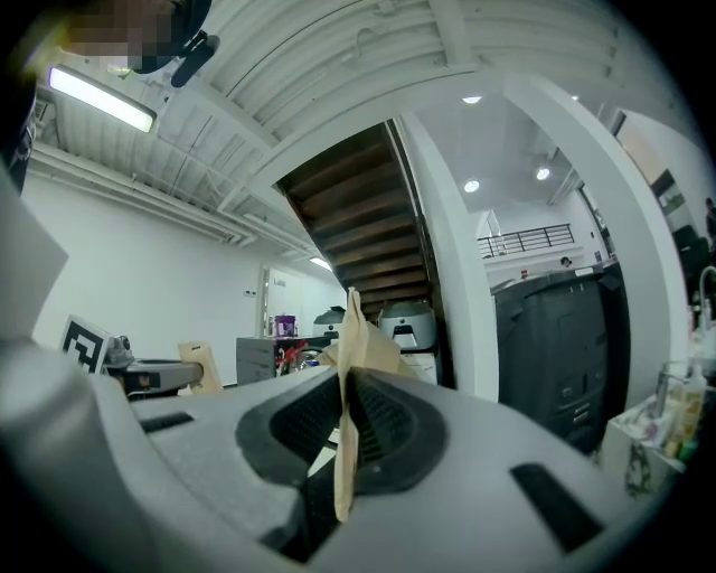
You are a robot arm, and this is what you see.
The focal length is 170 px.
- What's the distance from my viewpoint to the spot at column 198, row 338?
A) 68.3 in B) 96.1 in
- A
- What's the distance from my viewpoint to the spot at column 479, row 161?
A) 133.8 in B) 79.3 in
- A
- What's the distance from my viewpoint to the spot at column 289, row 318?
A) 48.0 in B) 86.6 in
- A
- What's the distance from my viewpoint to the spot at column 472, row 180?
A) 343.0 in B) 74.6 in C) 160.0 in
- C
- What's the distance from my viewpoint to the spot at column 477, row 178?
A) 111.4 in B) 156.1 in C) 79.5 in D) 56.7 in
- B
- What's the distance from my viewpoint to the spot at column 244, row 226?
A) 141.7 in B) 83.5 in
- B
